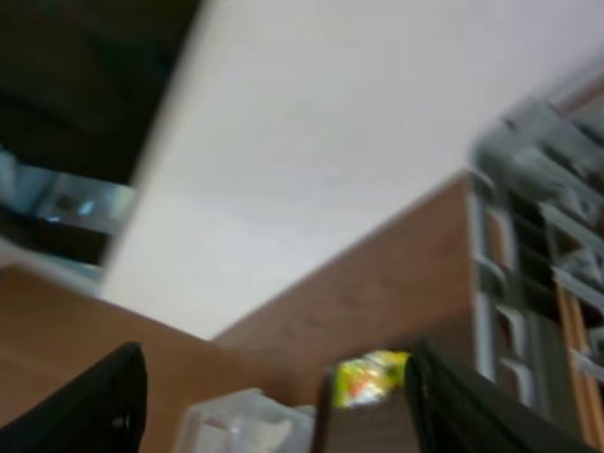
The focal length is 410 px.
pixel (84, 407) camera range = 6.4 centimeters.
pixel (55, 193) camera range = 85.2 centimeters.
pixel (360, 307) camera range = 61.4 centimeters.
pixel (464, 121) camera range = 49.3 centimeters.
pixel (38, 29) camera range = 126.3 centimeters.
